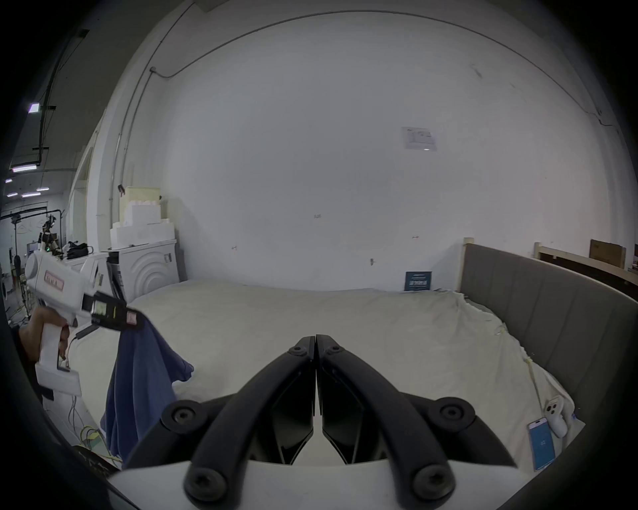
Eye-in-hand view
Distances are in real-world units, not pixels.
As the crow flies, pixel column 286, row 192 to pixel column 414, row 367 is 1.16 metres.
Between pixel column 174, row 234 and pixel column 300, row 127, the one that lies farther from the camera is pixel column 174, row 234.
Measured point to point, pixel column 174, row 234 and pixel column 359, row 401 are 1.88 metres apart.
